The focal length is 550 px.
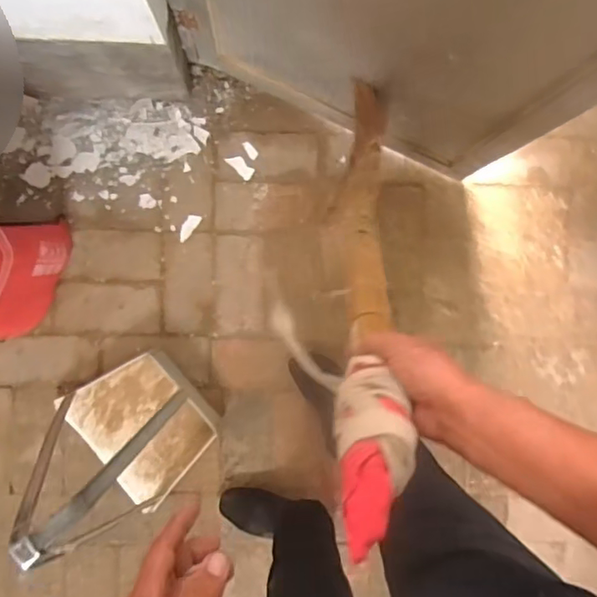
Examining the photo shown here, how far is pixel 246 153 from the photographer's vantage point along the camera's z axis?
126.1 centimetres

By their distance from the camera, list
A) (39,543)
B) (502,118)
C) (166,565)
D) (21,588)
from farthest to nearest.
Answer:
1. (21,588)
2. (502,118)
3. (39,543)
4. (166,565)

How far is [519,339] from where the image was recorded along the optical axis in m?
1.320

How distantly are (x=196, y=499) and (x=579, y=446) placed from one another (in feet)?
3.391

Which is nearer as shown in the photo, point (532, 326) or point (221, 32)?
point (221, 32)

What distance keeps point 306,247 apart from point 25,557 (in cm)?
79.5

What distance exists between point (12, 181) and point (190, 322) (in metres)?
0.508

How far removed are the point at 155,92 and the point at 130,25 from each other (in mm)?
314

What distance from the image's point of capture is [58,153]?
124.5 cm

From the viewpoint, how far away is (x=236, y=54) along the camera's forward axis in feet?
3.711

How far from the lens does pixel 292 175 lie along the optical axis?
4.170 feet

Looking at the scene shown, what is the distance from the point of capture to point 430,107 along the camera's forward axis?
1.019m

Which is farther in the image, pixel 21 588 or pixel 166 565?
pixel 21 588

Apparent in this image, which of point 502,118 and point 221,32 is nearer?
point 502,118

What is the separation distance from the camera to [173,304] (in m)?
1.254

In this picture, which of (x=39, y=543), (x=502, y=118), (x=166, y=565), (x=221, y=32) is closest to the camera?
(x=166, y=565)

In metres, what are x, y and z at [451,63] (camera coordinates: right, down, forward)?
(0.233, -0.357, 0.841)

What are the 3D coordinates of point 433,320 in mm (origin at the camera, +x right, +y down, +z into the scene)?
(317, 52, 1300)

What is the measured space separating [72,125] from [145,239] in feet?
0.976

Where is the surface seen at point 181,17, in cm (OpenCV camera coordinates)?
(-21.6, -52.0, 102.4)

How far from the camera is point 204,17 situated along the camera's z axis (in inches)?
39.87

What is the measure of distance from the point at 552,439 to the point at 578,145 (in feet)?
3.675

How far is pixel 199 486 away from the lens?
1.238 metres
